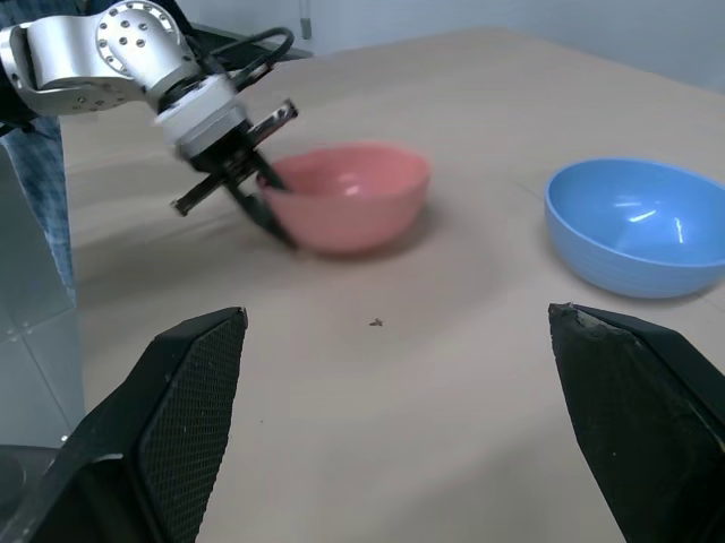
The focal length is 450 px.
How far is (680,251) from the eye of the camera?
12.34 inches

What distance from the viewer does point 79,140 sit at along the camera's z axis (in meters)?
0.512

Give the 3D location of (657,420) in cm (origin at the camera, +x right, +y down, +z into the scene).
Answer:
(4.4, 2.2, 6.5)

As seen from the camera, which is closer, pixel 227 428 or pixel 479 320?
pixel 227 428

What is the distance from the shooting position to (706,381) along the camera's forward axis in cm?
6.3

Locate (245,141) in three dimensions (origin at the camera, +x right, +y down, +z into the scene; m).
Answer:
(-0.080, -0.094, 0.323)

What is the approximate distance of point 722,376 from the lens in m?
0.064

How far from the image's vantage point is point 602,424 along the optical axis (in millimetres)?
78

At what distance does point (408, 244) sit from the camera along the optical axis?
0.350m

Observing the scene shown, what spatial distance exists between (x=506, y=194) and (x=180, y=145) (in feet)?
0.901

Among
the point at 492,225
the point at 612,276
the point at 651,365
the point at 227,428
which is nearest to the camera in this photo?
the point at 651,365

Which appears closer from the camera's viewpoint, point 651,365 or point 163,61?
point 651,365

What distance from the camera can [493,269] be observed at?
0.327 m

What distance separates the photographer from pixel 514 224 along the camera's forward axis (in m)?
0.367

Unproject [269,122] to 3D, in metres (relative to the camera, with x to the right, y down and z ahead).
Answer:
(-0.065, -0.110, 0.331)

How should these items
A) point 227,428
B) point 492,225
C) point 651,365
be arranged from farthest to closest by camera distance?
point 492,225, point 227,428, point 651,365

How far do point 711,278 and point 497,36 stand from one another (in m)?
0.694

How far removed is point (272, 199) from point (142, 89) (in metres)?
0.118

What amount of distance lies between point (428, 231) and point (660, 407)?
30.2 centimetres

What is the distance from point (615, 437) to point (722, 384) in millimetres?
18

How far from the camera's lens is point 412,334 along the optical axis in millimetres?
285

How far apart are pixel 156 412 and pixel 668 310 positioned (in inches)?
13.05

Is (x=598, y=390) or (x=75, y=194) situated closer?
(x=598, y=390)
